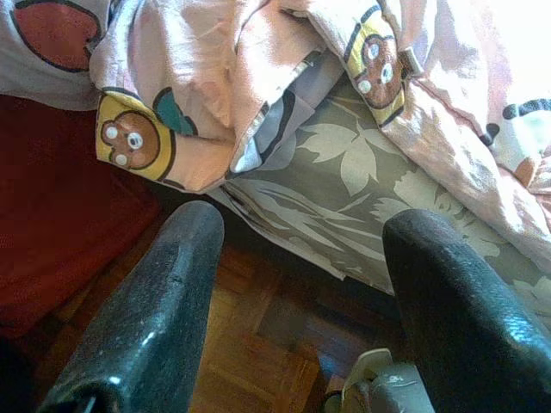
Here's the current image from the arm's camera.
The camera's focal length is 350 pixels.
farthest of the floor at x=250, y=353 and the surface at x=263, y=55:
The floor at x=250, y=353.
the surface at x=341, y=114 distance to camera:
29 cm.
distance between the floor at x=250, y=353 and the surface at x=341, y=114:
48 cm.
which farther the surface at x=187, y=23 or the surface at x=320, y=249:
The surface at x=320, y=249.
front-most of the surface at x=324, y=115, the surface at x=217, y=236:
The surface at x=217, y=236.
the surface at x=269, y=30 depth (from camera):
24 cm.
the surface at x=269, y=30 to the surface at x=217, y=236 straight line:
20 cm.
